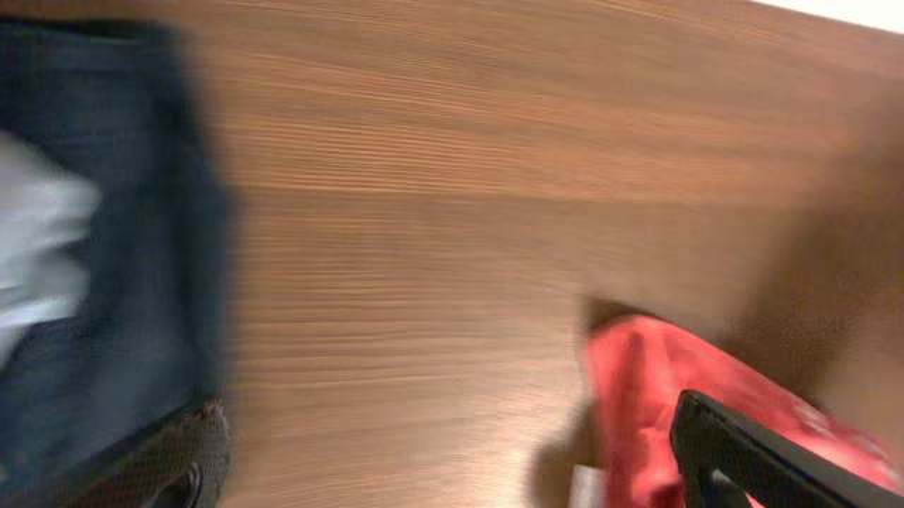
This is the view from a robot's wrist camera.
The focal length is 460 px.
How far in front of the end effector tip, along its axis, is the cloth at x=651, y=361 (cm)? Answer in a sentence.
Looking down the gripper's axis, the fingertips are behind the cloth at x=651, y=361 by 15.6 cm.

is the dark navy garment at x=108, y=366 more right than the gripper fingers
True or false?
false

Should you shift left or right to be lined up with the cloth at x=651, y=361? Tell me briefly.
The cloth at x=651, y=361 is positioned to the gripper's right.

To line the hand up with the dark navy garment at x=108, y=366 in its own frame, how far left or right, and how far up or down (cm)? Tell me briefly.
Shift 13.3 cm to the left and 4.4 cm down.

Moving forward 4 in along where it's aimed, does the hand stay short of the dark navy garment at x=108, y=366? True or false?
false

